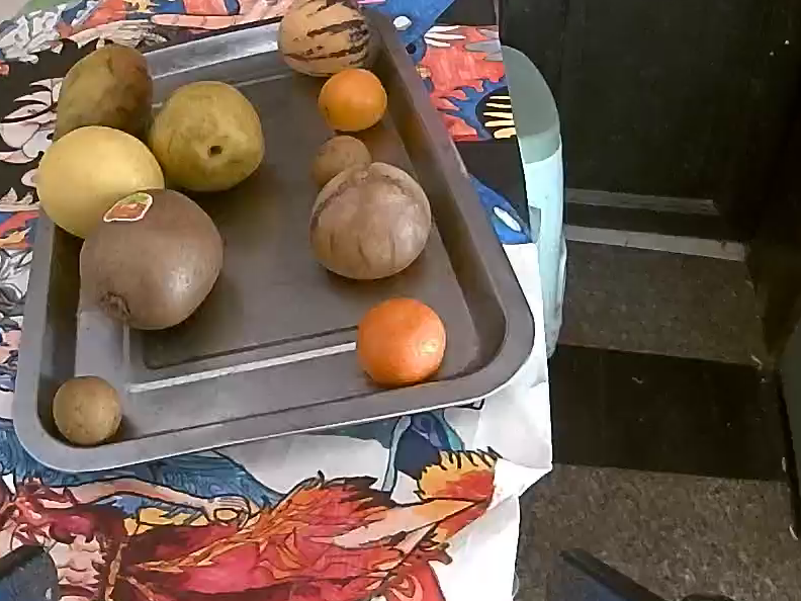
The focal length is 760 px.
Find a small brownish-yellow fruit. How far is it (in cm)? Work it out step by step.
Location: (87, 413)
Endpoints: (87, 376), (87, 445)
Size in the image = 445 - 376 = 69 px
Physical size: about 2.6 cm
Depth = focal length * physical size / size in the image = 760 * 2.6 / 69 = 28.6 cm
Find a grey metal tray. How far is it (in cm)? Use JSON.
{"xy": [267, 363], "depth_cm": 30.2}
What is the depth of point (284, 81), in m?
0.422
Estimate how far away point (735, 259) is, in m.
1.112
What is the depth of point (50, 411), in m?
0.291
